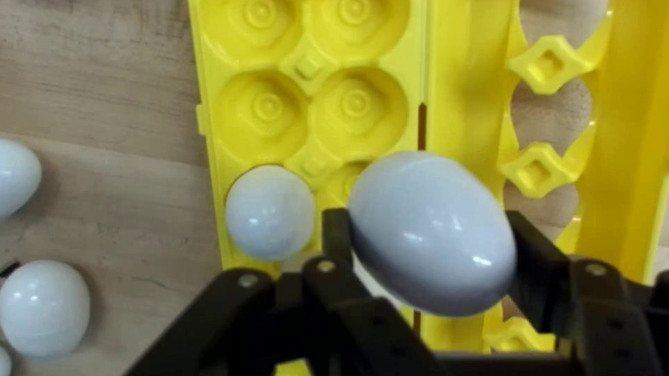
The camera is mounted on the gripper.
### Test: the white egg width greater than 3 cm? Reply YES or NO.
YES

### What is the depth value of the white egg? (Unit: cm)
14.4 cm

### So how far away from us is the holder in this picture? (Unit: cm)
23.3 cm

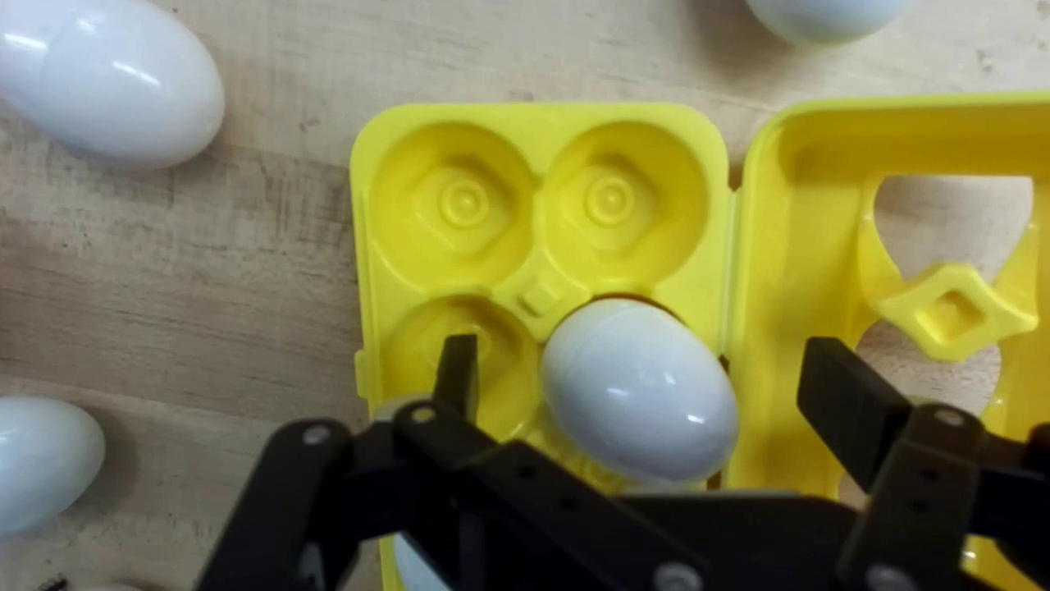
### What is the depth value of the white egg? (Unit: cm)
15.1 cm

### So how far away from us is the yellow egg holder in this picture? (Unit: cm)
16.7 cm

